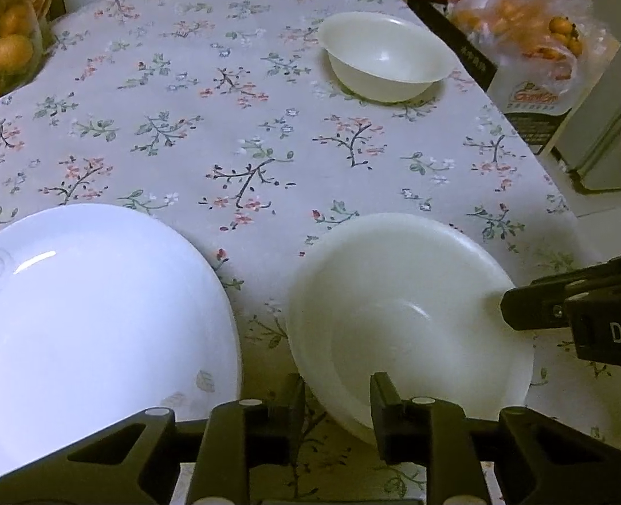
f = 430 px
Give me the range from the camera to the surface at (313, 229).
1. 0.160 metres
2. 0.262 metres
2.
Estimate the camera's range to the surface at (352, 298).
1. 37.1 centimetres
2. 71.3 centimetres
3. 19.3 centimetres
3.
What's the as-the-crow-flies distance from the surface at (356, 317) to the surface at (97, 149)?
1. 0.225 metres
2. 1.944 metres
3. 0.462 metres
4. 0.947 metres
1.
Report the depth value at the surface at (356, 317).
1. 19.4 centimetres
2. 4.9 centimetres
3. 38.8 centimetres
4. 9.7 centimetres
1.
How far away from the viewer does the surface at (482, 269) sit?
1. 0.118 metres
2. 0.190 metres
2.
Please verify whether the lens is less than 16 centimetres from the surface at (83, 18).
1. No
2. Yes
1.
